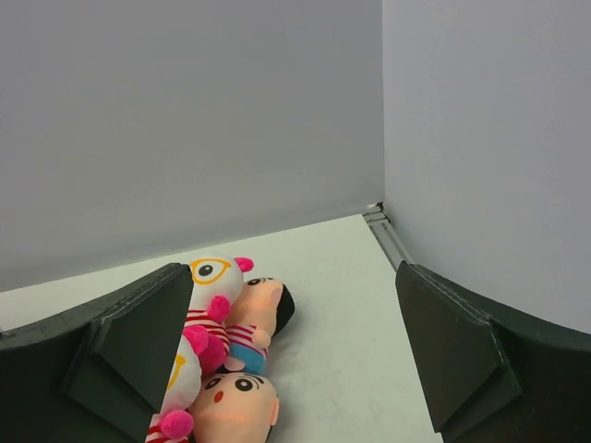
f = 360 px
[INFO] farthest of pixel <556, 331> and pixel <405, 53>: pixel <405, 53>
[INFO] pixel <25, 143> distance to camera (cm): 70
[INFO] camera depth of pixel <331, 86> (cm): 73
